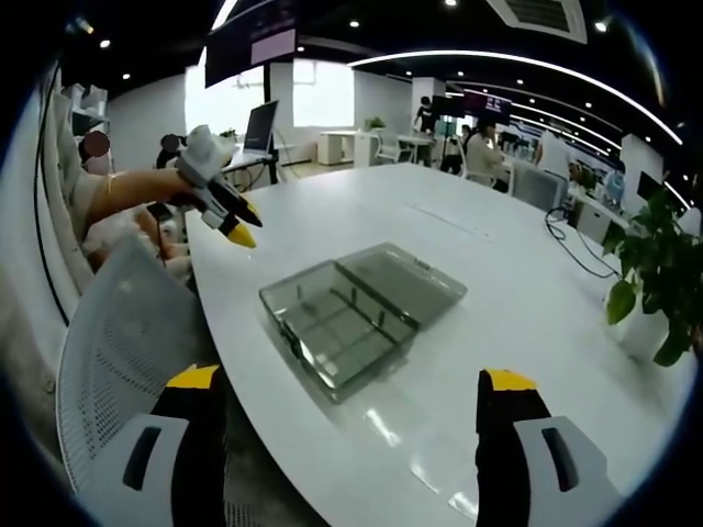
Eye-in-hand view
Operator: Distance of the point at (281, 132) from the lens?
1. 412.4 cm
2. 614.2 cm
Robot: 1
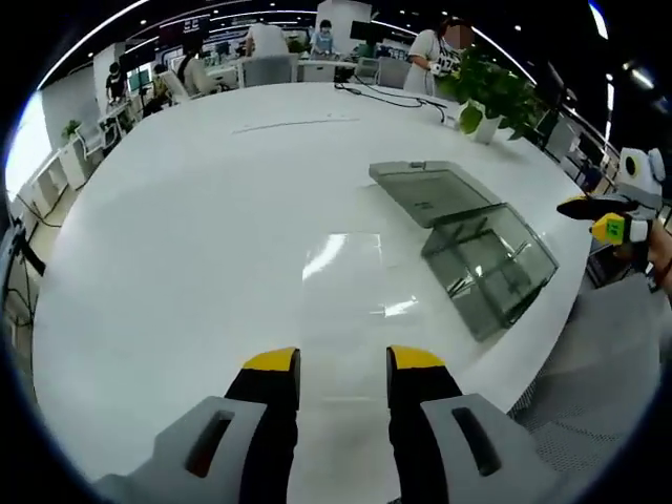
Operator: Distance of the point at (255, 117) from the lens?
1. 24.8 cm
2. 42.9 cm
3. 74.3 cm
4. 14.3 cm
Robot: 2
